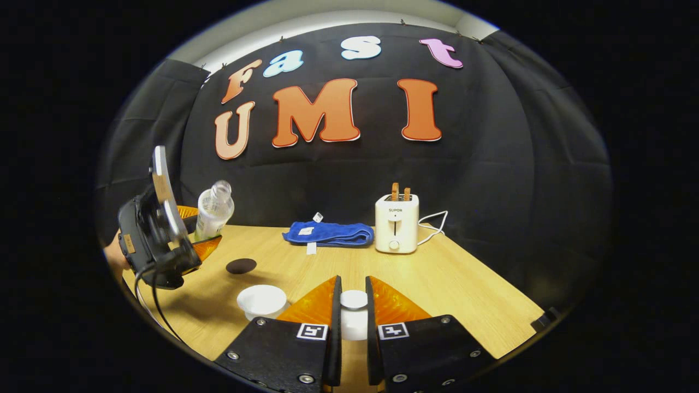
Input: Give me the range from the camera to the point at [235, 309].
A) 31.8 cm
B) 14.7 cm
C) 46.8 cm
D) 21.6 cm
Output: D) 21.6 cm
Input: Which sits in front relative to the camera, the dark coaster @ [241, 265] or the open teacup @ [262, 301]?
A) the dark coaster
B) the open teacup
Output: B) the open teacup
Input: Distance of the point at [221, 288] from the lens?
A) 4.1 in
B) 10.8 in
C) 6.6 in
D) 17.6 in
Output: B) 10.8 in
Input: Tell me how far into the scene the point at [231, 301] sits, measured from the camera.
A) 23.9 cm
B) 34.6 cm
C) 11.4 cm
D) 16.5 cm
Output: A) 23.9 cm
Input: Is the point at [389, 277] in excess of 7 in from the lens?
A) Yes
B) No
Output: A) Yes
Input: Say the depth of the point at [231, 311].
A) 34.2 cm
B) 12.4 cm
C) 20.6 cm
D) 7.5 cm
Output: C) 20.6 cm
